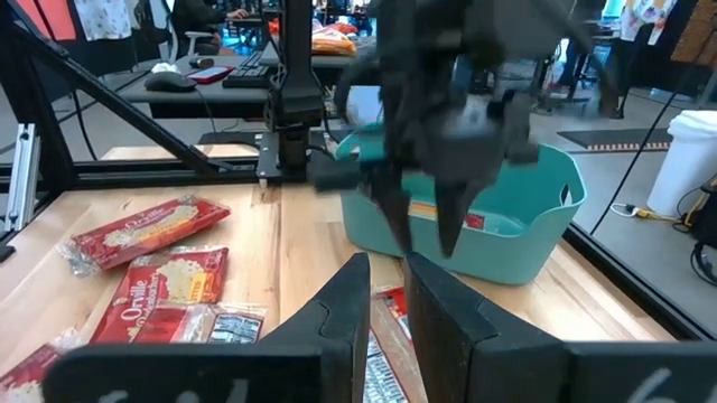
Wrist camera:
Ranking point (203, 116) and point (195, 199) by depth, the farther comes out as point (203, 116).
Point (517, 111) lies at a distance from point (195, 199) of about 17.4 in.
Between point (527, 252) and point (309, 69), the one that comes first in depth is point (527, 252).
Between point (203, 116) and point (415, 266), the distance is 34.1 in.
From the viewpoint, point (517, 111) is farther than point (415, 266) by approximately 5.5 in.
